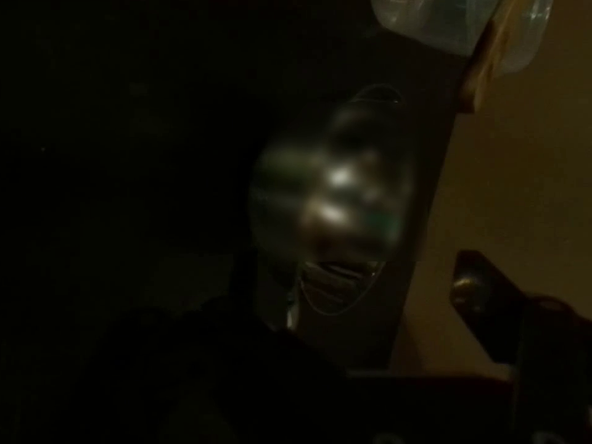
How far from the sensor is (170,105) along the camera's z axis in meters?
0.20

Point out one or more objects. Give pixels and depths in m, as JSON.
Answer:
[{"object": "shiny metal cup", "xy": [330, 197], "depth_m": 0.235}]

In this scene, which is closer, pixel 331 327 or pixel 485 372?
pixel 331 327

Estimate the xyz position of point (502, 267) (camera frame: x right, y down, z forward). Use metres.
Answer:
(0.220, 0.049, 0.496)

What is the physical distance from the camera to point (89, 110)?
0.550 feet

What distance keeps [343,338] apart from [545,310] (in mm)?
319

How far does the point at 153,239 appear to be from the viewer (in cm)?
21.0

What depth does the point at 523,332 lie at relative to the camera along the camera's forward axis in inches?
4.14

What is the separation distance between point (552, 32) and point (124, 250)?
49.1 centimetres

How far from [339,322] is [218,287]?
7.30 inches

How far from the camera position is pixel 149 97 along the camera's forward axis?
0.617ft

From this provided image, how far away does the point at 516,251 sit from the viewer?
0.49 m

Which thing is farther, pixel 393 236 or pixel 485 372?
pixel 485 372

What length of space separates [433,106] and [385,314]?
0.23 meters

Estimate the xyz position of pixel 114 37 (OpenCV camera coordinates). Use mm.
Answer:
(-69, -70, 169)

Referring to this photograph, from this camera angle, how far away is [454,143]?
52.8cm

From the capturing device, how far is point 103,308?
7.73 inches

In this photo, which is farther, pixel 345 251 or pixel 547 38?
pixel 547 38
